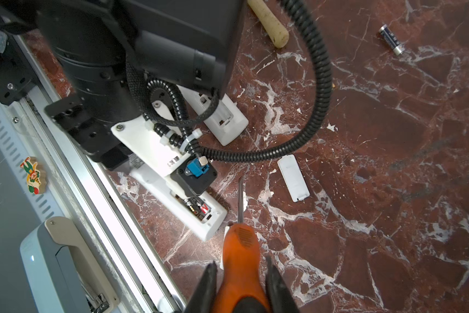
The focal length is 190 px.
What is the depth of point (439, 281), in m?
0.24
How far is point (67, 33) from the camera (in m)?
0.11
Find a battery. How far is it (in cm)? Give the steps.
Position in the image: (396, 47)
Endpoints: (381, 26), (401, 52)
Size in the image = √((401 - 381)² + (52 - 26)²) = 33 px
Physical size ≈ 4.3 cm
Depth = focal length · physical size / size in the image = 190 · 4.3 / 33 = 24.8 cm
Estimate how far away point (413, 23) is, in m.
0.26
